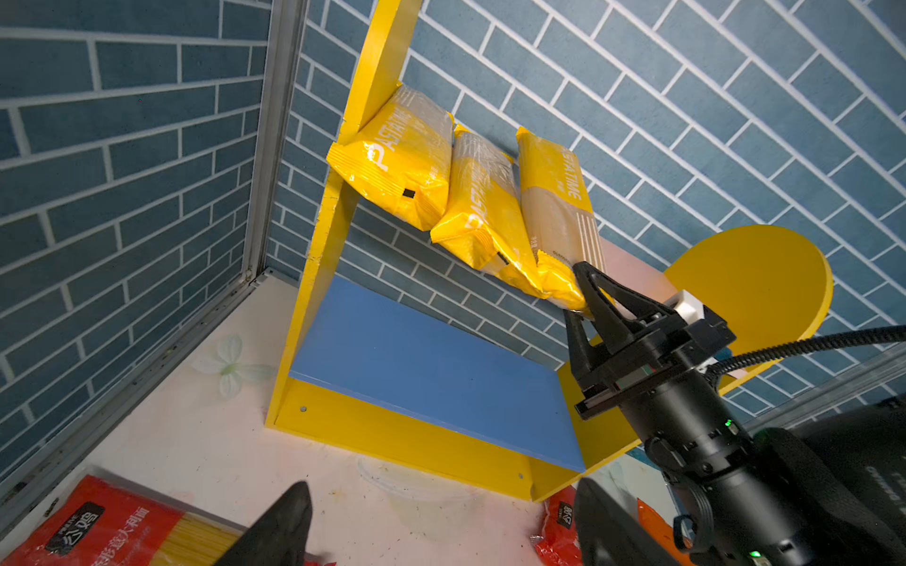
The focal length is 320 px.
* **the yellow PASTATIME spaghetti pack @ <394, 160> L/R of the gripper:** Left
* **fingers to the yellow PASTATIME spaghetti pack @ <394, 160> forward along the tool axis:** 166 millimeters
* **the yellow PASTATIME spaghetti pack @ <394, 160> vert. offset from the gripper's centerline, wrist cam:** 76 millimeters up
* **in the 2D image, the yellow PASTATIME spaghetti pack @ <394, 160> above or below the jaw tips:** Above
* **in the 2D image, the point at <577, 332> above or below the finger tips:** Above
